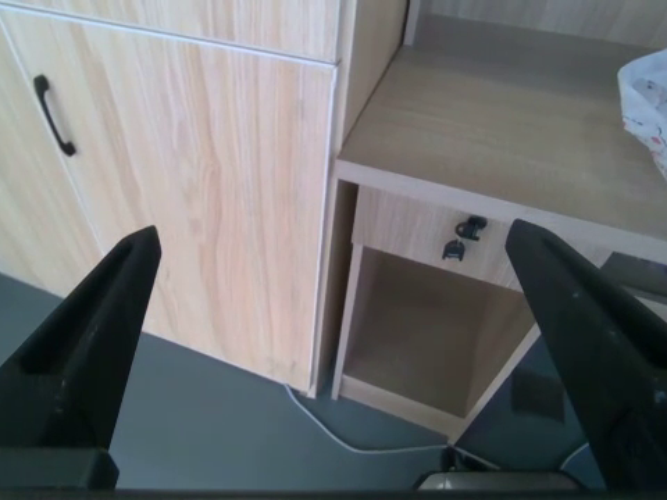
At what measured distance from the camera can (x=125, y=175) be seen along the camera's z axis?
2.207ft

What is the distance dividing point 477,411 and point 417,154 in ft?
1.781

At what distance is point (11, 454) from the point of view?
6.1 cm

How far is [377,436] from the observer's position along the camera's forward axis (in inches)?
39.72

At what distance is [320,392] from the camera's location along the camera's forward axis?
1.057m

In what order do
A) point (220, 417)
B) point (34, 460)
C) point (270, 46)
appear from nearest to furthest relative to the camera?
point (34, 460) → point (270, 46) → point (220, 417)

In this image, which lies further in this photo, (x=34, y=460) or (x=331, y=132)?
(x=331, y=132)

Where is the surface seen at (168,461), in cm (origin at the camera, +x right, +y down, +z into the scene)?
(-35.1, 45.5, 93.7)

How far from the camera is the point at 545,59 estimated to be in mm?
729

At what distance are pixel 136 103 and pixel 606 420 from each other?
1.985 feet

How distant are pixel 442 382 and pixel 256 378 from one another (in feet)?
1.378

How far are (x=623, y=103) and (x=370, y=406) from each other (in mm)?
753

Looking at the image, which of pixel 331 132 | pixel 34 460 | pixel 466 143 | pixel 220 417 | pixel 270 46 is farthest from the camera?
pixel 220 417

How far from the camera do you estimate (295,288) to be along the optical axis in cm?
73.6

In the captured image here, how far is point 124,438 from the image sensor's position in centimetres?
95.4

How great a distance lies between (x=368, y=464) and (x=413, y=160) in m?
0.702

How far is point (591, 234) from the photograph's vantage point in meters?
0.507

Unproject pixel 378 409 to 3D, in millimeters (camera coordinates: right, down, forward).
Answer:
(100, 361, 1034)

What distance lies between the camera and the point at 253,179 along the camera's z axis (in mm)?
601

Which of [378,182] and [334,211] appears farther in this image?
[334,211]

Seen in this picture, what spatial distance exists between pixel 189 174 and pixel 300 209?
16.6 cm

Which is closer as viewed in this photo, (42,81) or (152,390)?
(42,81)

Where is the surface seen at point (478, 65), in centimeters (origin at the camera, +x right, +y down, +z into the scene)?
(21.1, -26.9, 70.3)
